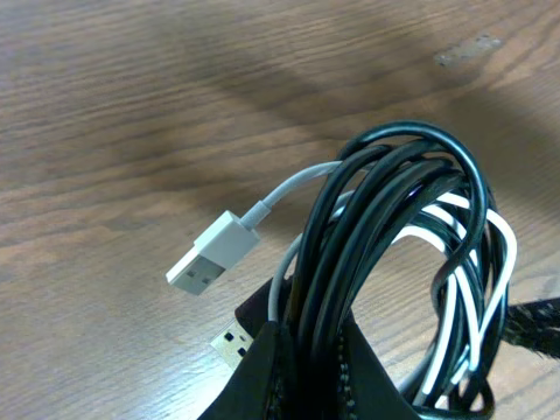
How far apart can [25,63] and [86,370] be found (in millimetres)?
213

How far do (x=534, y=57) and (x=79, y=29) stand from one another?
0.419 meters

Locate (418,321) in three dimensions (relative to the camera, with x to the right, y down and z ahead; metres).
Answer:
(0.111, 0.089, 0.294)

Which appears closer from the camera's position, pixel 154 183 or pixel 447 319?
pixel 447 319

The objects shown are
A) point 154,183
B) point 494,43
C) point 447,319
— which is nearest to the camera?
point 447,319

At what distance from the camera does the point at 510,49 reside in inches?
14.35

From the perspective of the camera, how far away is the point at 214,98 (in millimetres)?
297

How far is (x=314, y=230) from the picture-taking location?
0.306 ft

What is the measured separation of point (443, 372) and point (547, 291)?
276 mm

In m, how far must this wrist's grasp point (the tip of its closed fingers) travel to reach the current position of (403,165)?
0.054

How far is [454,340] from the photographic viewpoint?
0.121 meters

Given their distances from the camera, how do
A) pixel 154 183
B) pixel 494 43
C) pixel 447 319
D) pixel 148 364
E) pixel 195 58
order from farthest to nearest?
pixel 494 43
pixel 195 58
pixel 154 183
pixel 148 364
pixel 447 319

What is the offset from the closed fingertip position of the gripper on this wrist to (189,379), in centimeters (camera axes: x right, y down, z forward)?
(-6.7, 8.0, 16.3)

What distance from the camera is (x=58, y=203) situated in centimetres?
26.4

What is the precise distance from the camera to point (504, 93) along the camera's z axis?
0.352 metres

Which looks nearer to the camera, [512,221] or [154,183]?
[154,183]

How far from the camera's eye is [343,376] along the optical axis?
6.6 centimetres

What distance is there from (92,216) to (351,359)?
242mm

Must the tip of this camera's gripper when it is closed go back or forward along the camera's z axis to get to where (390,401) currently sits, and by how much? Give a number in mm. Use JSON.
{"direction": "back", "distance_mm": 39}

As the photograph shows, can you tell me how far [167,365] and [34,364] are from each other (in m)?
0.078

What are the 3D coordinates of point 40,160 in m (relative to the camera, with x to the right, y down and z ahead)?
(-0.160, -0.033, 0.267)

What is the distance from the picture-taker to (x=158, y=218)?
0.897 ft

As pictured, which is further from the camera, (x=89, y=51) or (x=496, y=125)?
(x=496, y=125)

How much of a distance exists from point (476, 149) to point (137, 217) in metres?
0.292

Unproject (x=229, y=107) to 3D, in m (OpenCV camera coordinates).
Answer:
(-0.039, -0.079, 0.298)

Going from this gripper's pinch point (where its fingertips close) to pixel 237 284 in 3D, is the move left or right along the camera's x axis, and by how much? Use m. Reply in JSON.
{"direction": "left", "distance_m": 0.037}

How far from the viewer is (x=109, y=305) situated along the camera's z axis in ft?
0.846
